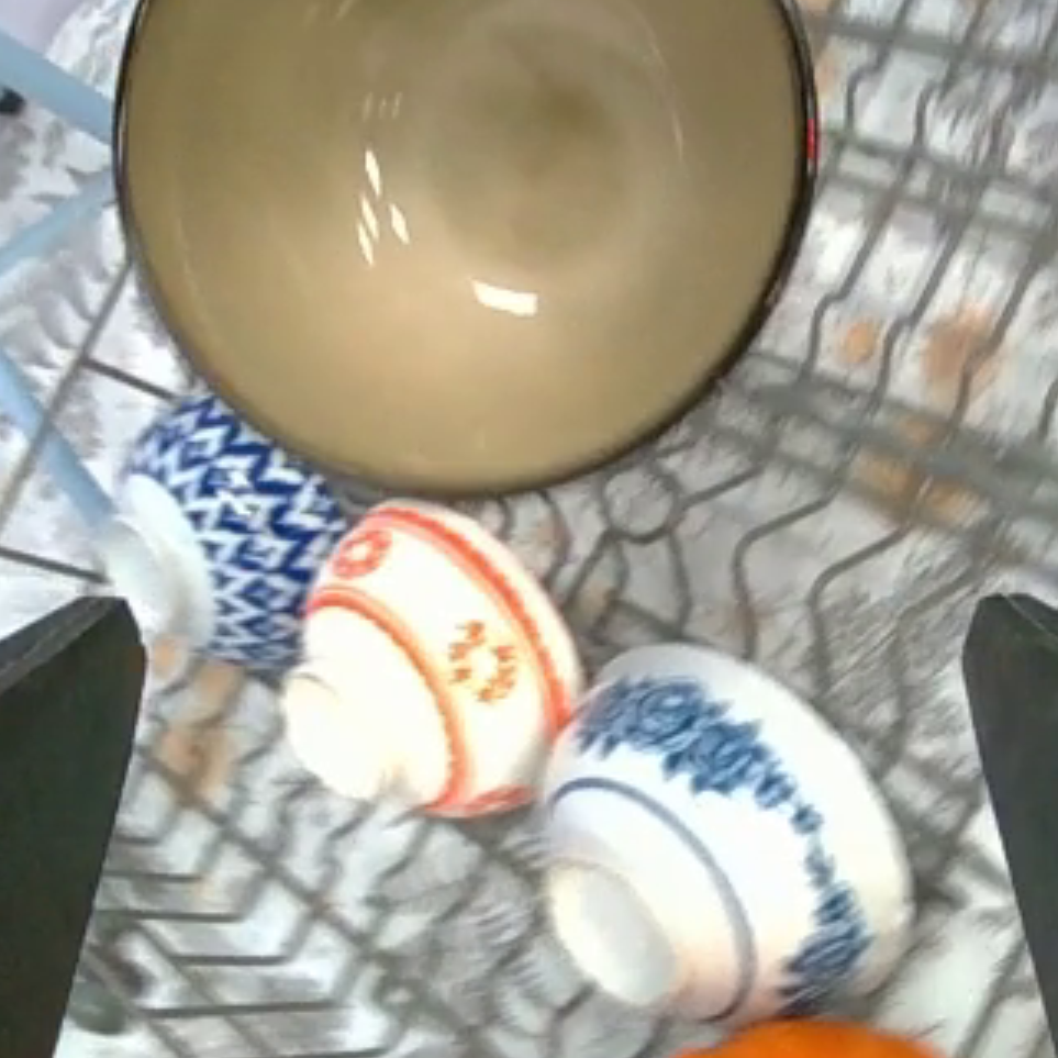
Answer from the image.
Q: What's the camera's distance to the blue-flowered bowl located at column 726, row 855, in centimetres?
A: Around 36.4 centimeters.
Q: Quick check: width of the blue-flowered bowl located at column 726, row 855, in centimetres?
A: I'd put it at 9.4 centimeters.
